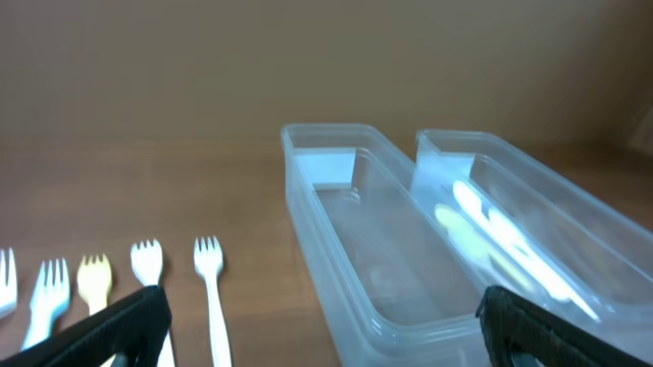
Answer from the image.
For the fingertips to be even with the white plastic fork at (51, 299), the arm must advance 13.4 cm.
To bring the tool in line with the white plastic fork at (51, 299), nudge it left.
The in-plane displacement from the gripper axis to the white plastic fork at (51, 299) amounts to 23.2 cm left and 13.7 cm down.
